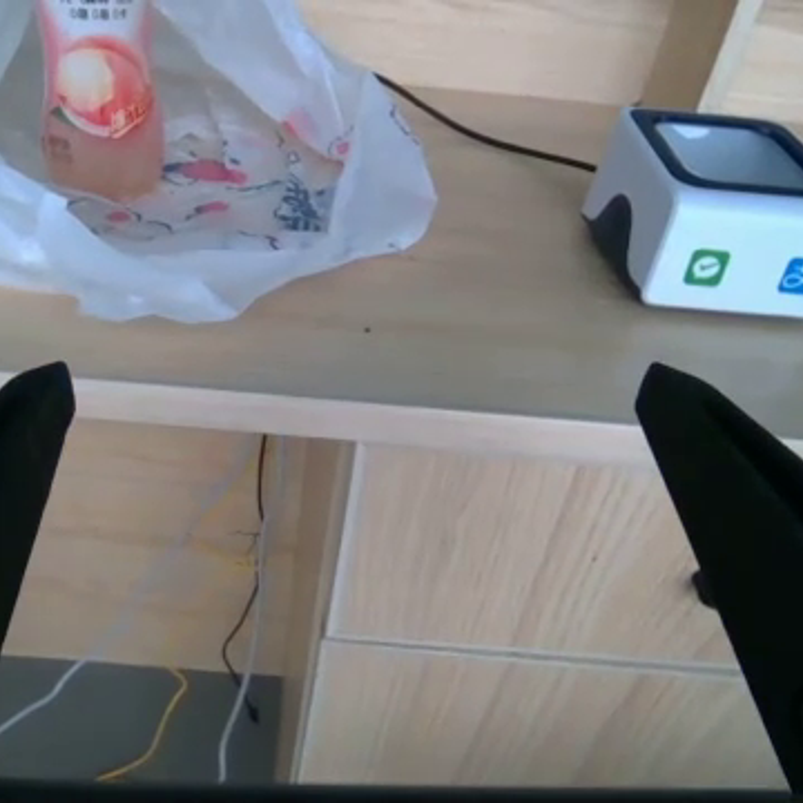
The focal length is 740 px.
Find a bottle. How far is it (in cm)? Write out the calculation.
Pixel: (101, 130)
Opposite edges: (46, 102), (155, 98)
Apparent size = sqrt((155 - 46)^2 + (102 - 98)^2) = 109 px
Real size ≈ 5.7 cm
Distance = focal length * real size / apparent size = 740 * 5.7 / 109 = 38.7 cm
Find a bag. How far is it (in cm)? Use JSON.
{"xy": [295, 192], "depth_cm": 43.7}
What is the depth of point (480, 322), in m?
0.345
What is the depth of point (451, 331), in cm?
33.7
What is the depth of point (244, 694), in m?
1.156
